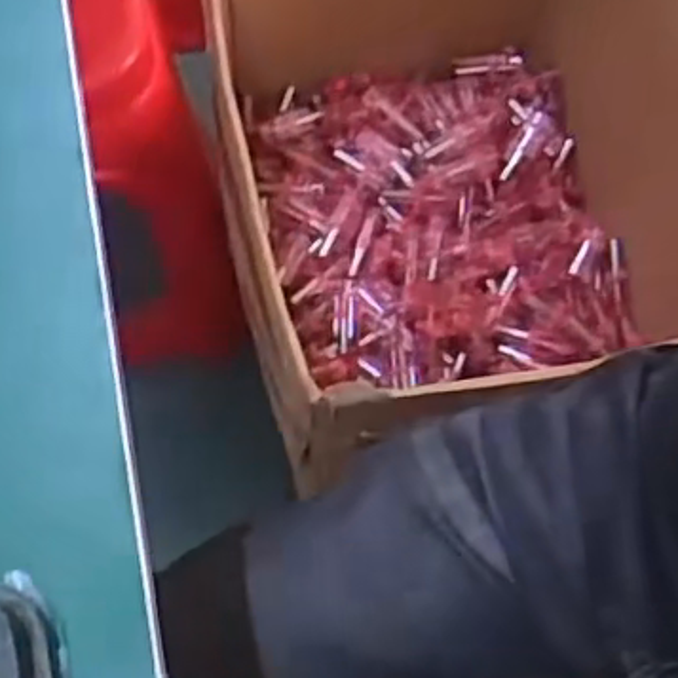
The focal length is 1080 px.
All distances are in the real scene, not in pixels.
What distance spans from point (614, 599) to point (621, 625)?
1.3 centimetres

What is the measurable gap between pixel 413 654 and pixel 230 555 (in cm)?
11.7

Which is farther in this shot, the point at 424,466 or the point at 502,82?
the point at 502,82

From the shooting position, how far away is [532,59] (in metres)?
1.267

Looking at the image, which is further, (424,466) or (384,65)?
(384,65)

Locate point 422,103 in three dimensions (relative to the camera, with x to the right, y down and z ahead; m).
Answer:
(0.091, -0.258, 1.192)

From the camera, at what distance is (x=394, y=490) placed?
57.3cm

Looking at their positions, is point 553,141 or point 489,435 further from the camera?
point 553,141

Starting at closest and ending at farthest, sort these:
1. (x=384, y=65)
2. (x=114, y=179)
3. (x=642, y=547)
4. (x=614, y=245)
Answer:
(x=642, y=547), (x=114, y=179), (x=614, y=245), (x=384, y=65)

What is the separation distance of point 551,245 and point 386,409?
1.480 feet

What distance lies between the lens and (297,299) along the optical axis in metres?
1.115

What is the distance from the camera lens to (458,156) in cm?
113.6

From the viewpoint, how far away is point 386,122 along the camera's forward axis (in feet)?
3.802

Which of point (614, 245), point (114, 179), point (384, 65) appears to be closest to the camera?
point (114, 179)

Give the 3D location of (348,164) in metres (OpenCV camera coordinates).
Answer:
(0.010, -0.188, 1.167)

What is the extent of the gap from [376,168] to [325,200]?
0.220ft

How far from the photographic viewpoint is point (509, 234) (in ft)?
3.840

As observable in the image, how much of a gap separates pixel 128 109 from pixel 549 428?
1.439ft

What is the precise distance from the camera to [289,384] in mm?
813

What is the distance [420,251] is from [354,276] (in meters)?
0.076

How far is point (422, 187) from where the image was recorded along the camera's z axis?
1.128 m

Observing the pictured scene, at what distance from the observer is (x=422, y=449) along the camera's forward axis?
0.591 m

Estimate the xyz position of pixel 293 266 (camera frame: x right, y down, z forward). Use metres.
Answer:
(-0.047, -0.075, 1.122)
